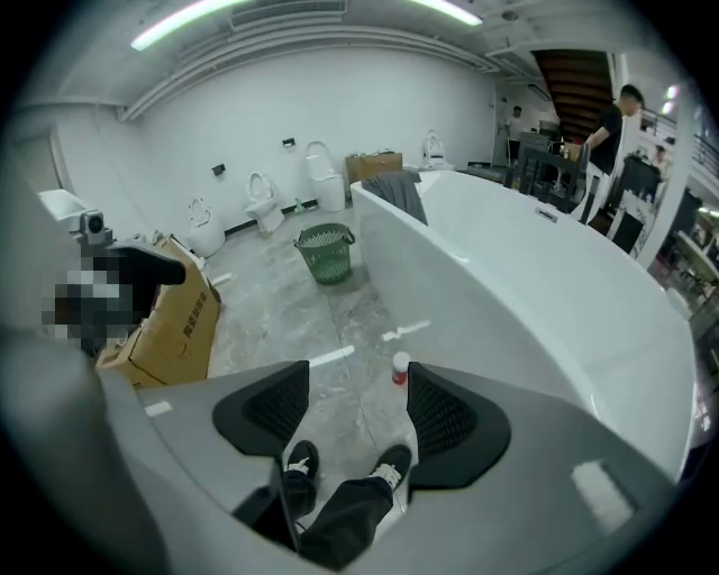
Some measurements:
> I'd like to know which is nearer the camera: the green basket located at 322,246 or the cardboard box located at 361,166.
the green basket
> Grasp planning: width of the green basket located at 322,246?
0.331 m
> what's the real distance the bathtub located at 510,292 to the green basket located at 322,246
0.852 m
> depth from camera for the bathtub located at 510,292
0.199 m
